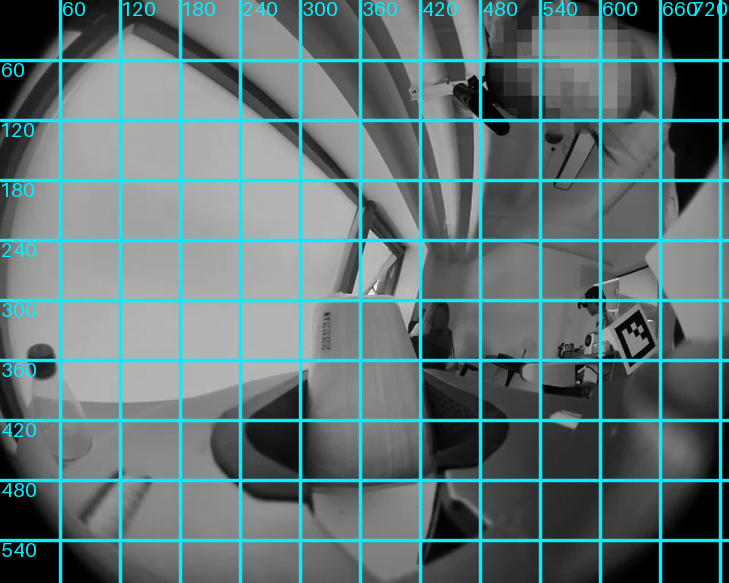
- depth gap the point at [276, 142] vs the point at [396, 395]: 19.9in
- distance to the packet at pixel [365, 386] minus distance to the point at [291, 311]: -32.4in
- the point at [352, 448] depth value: 2.7in
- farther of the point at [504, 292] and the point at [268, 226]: The point at [504, 292]
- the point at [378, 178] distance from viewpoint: 34.6in
